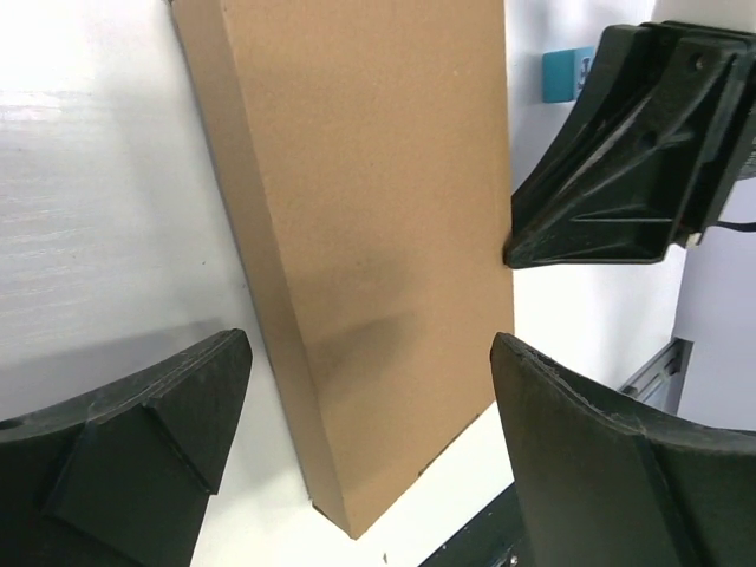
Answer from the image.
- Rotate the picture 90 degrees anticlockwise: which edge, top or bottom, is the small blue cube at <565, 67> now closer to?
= top
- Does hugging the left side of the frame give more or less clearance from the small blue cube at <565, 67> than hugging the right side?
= more
